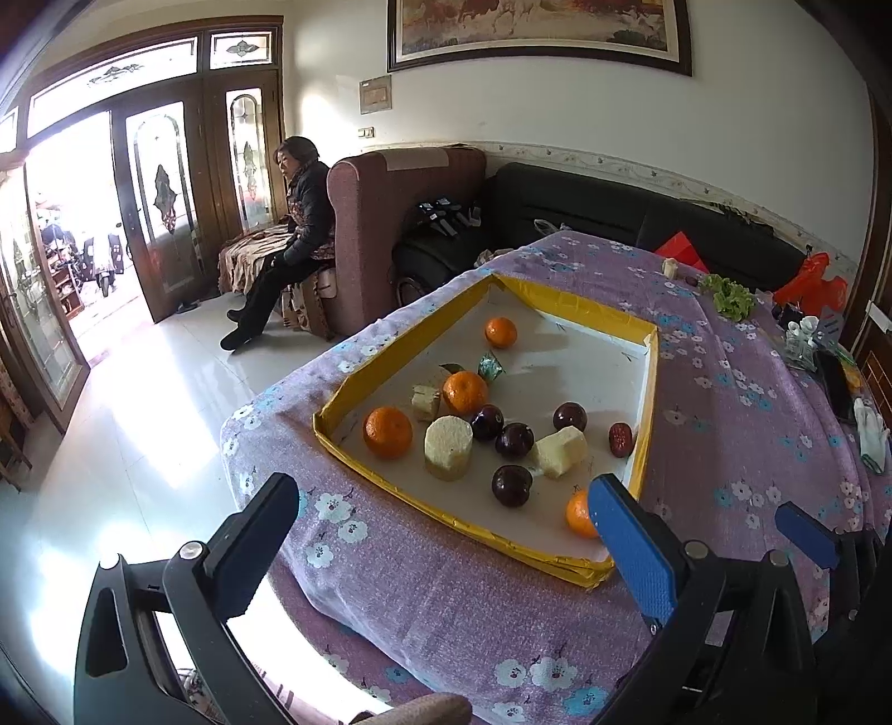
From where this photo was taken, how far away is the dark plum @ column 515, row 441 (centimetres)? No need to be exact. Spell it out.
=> Twenty-four centimetres.
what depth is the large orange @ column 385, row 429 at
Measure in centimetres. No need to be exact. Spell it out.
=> Twenty-four centimetres.
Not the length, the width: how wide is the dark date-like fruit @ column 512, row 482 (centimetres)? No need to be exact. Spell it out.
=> Three centimetres.
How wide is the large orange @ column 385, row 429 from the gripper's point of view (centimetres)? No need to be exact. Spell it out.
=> Three centimetres.
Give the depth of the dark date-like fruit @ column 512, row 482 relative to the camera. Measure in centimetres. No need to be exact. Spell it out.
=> Twenty-one centimetres.
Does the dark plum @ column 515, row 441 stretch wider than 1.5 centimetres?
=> Yep.
